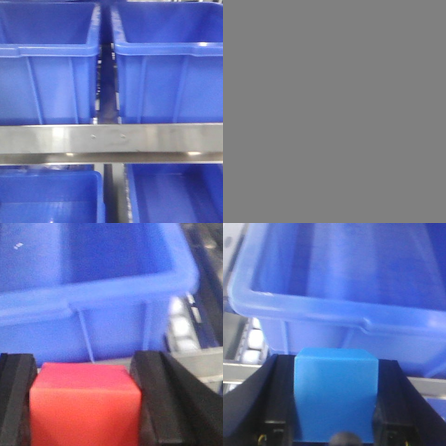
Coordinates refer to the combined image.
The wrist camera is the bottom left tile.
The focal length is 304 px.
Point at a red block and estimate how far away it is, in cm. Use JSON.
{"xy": [84, 405], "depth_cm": 8.7}
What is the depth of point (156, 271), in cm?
36.6
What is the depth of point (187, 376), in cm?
8.9
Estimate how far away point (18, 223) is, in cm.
61.1
